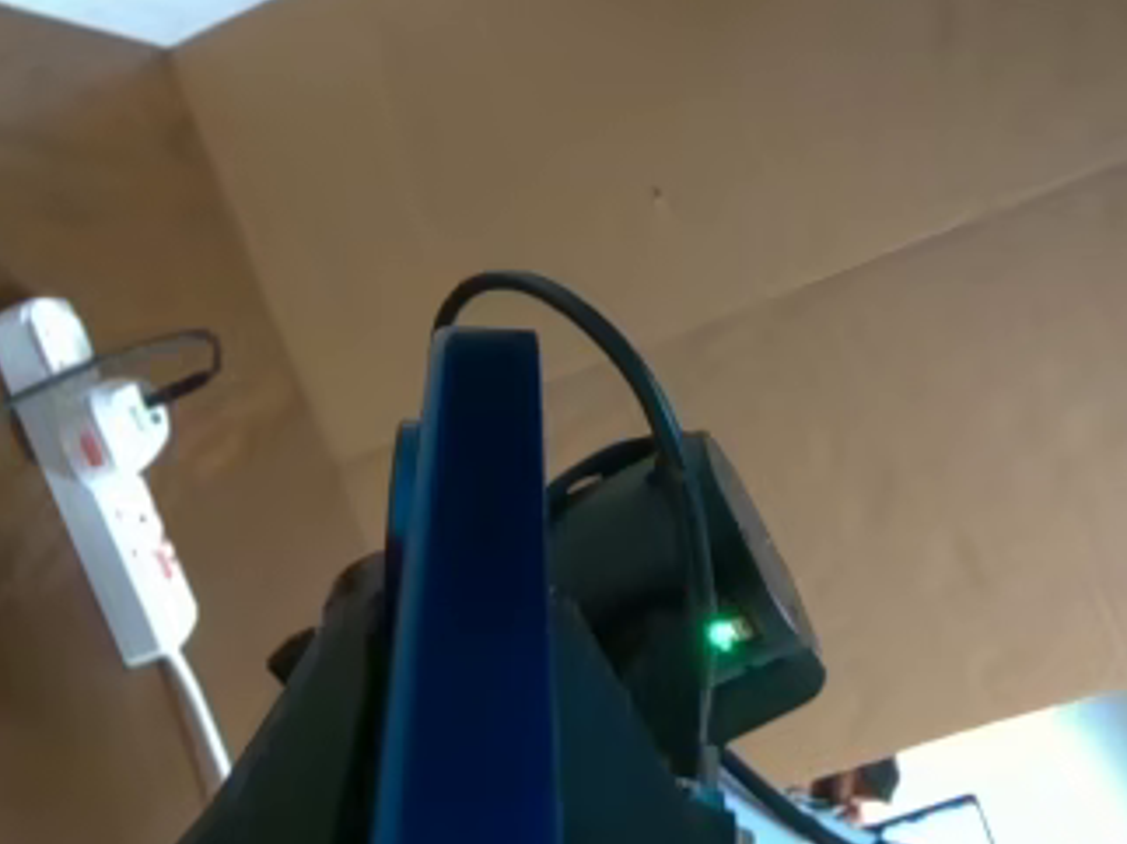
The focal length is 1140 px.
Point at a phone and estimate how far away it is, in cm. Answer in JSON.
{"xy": [477, 572], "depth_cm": 7.9}
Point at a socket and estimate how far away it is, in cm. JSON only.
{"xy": [127, 516], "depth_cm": 62.9}
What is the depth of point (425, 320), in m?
1.00
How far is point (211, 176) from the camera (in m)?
1.02
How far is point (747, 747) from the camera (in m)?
0.98
